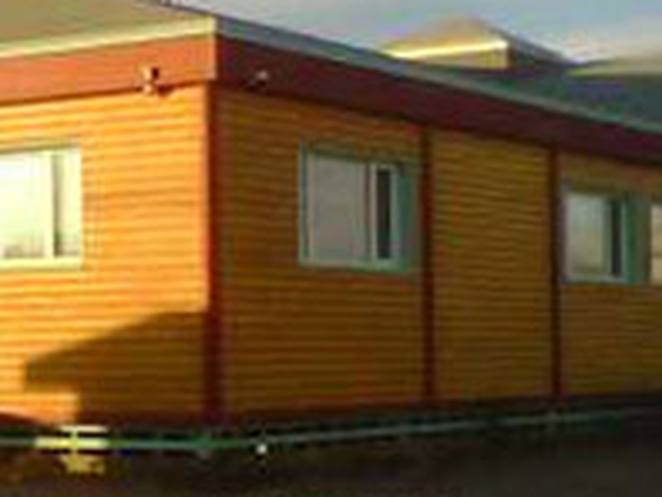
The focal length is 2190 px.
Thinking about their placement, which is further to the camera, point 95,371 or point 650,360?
point 650,360

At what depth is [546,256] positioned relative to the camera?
78.2ft

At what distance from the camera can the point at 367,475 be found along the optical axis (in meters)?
18.8

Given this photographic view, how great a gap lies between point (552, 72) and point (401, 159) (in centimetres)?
1608

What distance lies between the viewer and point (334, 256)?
20286 mm

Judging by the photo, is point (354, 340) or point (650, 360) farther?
point (650, 360)

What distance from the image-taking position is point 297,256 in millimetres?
19589

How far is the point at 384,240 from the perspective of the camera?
2114 centimetres

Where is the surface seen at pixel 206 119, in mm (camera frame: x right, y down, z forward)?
(-1043, -1086, 18372)

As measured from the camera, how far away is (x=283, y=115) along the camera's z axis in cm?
1945

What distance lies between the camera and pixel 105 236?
1897cm

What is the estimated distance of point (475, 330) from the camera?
73.1 feet

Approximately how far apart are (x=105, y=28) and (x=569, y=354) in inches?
287

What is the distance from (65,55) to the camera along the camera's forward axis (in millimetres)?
19087

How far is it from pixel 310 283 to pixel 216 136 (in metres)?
1.94

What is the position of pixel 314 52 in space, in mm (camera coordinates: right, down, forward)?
(-152, -1745, 19505)

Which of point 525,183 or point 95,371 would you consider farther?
point 525,183

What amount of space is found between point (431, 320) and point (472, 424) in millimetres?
1474

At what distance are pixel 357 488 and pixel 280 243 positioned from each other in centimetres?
272

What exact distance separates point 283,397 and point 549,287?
5.41 metres

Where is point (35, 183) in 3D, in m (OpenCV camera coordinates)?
(-2.65, -0.59, 19.54)
